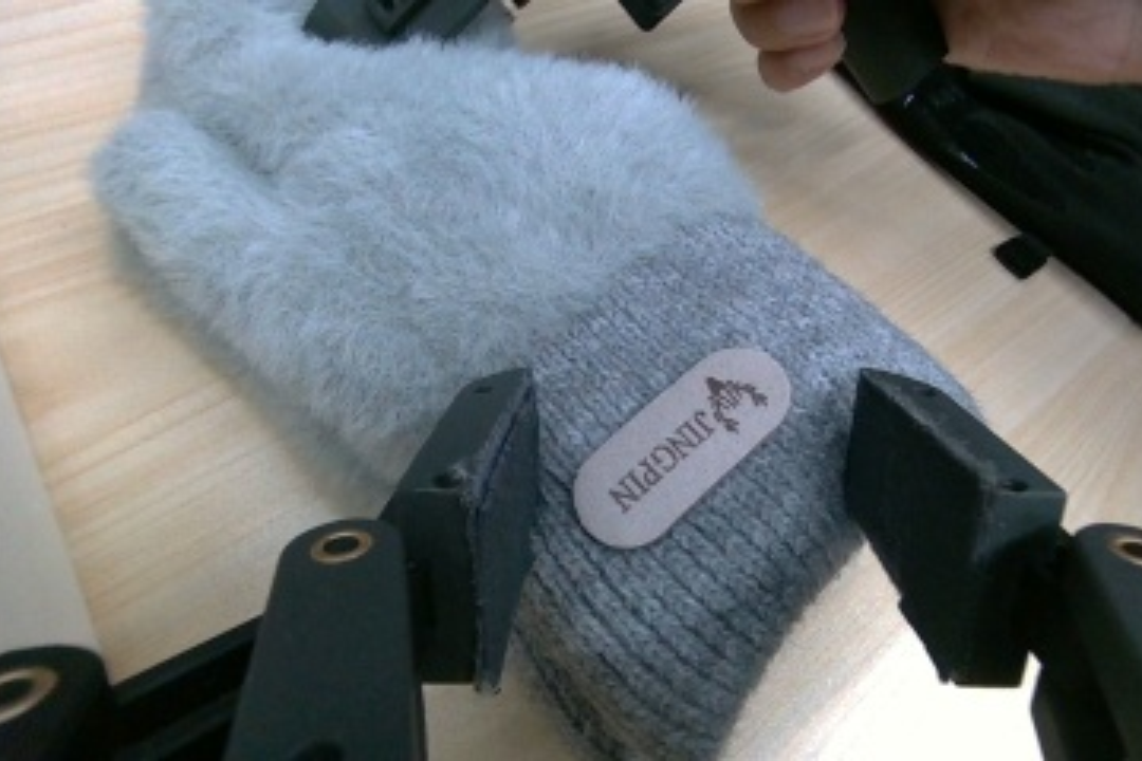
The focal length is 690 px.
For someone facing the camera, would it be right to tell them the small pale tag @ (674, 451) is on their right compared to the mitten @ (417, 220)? no
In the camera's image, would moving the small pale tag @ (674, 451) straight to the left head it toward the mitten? yes
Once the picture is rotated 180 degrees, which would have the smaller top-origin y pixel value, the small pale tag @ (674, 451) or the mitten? the small pale tag
